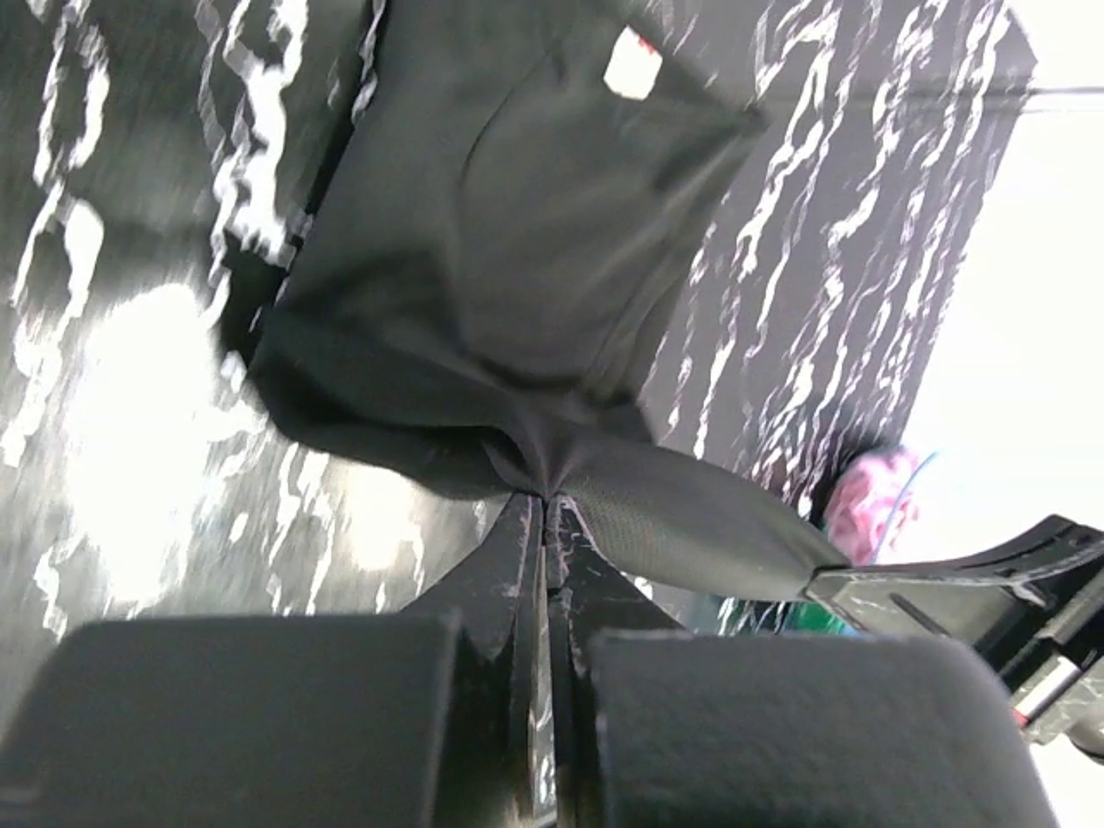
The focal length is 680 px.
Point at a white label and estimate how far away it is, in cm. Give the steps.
Position in the image: (633, 68)
Edges: (623, 95), (644, 40)
Apparent size = √((644 − 623)² + (95 − 40)²) = 59 px
Physical size ≈ 2.9 cm
Distance = focal length × physical size / apparent size = 680 × 2.9 / 59 = 33.4 cm
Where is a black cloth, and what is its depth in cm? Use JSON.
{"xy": [461, 335], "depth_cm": 31.9}
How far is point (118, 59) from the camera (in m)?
0.207
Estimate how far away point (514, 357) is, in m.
0.347
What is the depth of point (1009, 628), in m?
0.288
